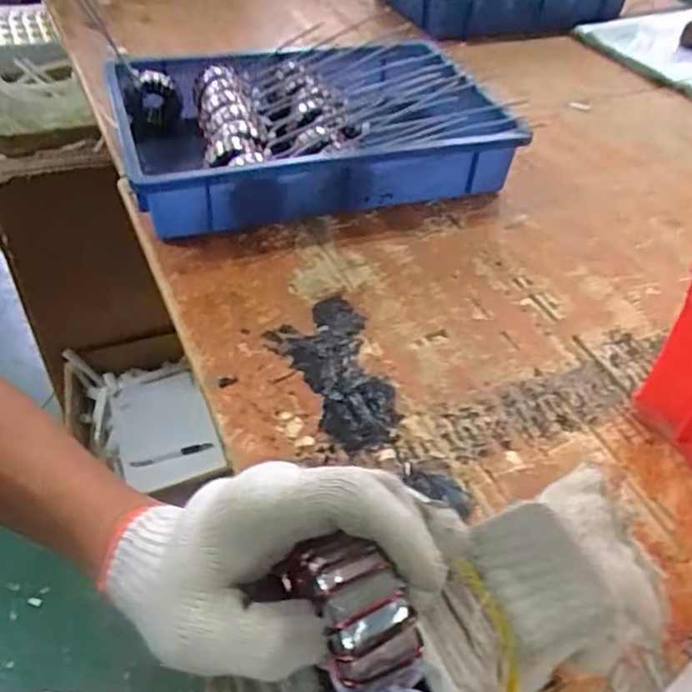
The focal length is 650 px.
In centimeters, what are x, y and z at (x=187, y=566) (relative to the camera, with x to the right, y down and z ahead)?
(-6.5, 9.0, 26.9)

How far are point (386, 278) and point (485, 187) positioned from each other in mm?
198

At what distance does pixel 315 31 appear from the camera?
39.85 inches

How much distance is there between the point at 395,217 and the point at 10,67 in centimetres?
106.0

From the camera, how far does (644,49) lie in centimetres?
130.9

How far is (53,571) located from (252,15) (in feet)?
3.399

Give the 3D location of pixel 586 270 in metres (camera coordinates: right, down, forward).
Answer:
(0.251, -0.079, 0.683)

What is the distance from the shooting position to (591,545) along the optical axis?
33.8 centimetres

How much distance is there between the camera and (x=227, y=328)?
1.906ft

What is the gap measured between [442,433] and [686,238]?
17.84 inches

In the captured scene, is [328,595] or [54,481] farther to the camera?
[54,481]

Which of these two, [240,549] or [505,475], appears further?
[505,475]

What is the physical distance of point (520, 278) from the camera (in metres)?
0.663

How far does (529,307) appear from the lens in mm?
635

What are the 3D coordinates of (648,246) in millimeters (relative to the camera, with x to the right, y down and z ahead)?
(339, -112, 733)

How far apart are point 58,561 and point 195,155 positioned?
86.7 cm

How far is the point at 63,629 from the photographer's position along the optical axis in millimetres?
1178

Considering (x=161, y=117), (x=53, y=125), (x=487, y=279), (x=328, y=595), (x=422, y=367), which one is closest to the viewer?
(x=328, y=595)

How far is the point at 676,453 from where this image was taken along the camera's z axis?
1.704 feet

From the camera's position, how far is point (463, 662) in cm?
27.7

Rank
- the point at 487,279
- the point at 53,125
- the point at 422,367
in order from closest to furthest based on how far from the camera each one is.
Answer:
the point at 422,367 < the point at 487,279 < the point at 53,125

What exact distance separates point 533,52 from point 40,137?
883 millimetres

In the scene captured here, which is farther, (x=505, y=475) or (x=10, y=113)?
(x=10, y=113)
